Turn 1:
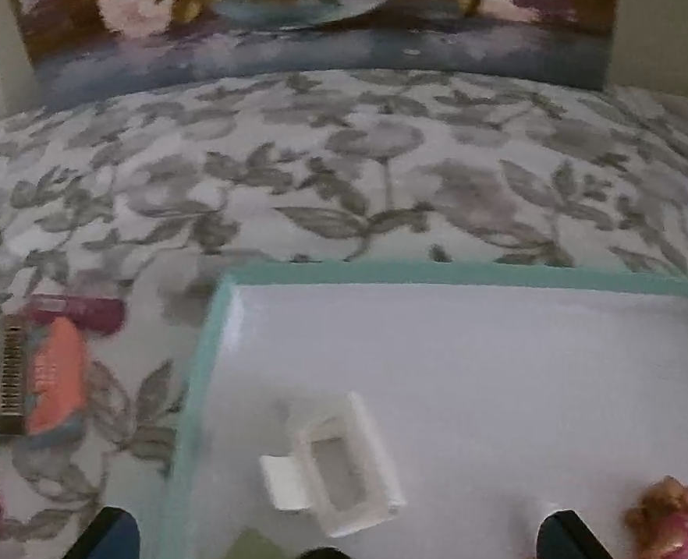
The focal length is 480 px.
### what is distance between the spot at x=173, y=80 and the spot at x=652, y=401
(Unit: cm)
About 48.5 cm

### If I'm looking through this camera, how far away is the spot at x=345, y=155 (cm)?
About 33.7 cm

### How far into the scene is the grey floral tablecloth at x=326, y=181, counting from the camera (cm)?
About 32.1 cm

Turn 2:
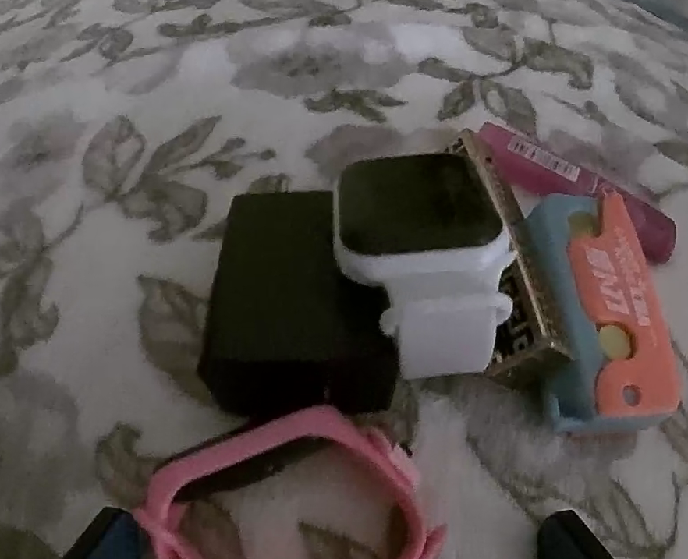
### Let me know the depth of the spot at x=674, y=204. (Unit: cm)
About 16.2 cm

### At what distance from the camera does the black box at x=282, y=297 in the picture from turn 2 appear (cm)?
About 10.3 cm

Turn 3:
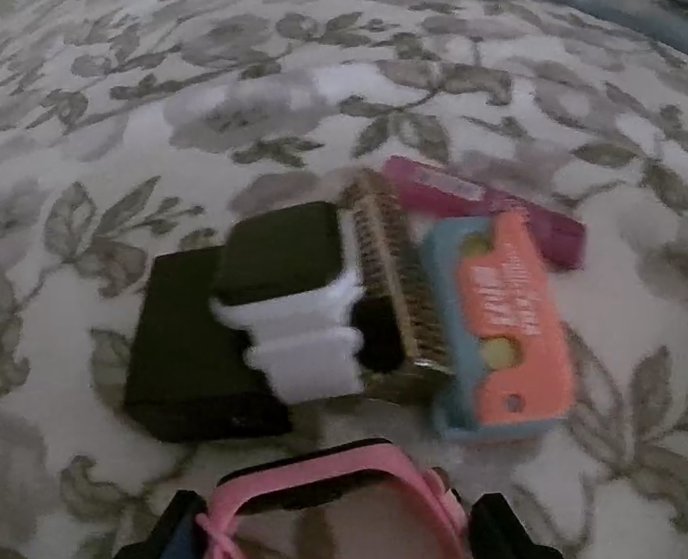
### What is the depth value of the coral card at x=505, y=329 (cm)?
About 12.7 cm

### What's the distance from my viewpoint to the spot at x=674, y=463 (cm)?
About 12.0 cm

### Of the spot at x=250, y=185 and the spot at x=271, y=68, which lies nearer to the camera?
The spot at x=250, y=185

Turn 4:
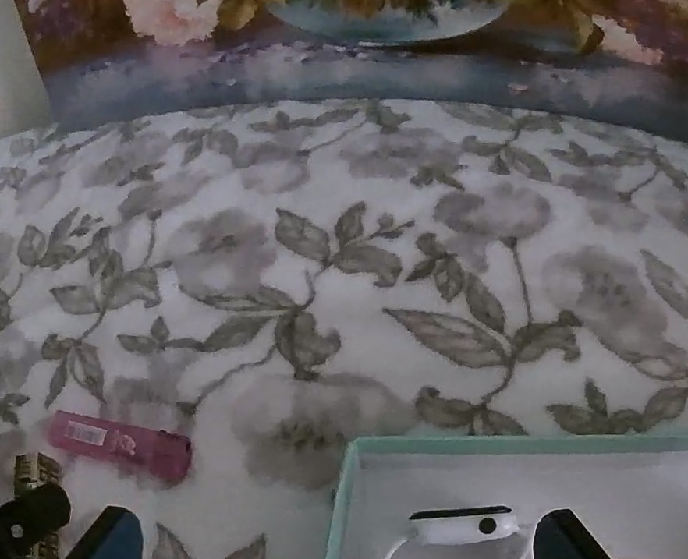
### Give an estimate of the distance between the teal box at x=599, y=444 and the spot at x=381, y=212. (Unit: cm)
About 17.2 cm

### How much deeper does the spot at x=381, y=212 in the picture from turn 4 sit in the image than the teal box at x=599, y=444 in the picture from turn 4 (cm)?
About 11.7 cm

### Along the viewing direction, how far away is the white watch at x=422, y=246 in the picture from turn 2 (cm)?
About 8.6 cm

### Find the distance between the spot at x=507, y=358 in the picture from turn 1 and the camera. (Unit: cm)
About 22.6 cm

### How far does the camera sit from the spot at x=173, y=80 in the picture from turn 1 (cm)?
About 44.4 cm

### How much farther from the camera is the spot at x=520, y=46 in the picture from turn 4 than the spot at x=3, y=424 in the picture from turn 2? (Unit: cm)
19.4 cm

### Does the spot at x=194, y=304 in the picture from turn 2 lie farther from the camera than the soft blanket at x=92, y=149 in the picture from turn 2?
Nope

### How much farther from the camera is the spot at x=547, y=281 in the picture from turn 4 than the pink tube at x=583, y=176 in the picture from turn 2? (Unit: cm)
8.6 cm

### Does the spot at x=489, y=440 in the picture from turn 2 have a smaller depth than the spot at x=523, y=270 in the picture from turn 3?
Yep

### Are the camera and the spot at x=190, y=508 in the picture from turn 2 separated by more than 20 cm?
Nope

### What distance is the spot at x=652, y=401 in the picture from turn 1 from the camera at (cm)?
About 20.6 cm

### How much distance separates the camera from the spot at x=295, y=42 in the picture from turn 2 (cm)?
About 19.9 cm

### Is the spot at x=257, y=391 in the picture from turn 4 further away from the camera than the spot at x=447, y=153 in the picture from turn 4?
Nope

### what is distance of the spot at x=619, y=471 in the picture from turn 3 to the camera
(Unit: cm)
About 12.0 cm

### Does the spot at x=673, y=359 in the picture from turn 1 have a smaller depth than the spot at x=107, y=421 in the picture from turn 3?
Nope

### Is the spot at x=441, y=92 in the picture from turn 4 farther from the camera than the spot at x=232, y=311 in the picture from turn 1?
Yep

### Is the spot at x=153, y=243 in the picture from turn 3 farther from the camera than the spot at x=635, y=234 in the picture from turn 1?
Nope

